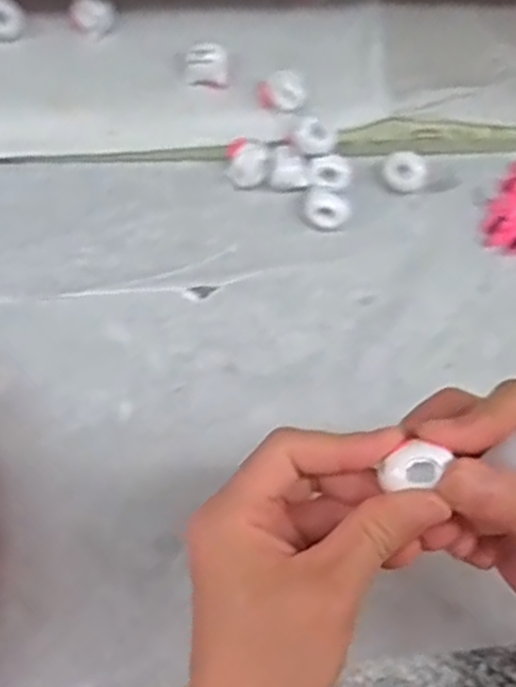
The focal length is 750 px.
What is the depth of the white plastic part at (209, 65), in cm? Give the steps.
Endpoints: (206, 41), (206, 87)
Real size ≈ 2.6 cm
Size in pixels = 87 - 41 = 46 px
Distance from the camera = focal length · real size / size in pixels = 750 · 2.6 / 46 = 42.4 cm
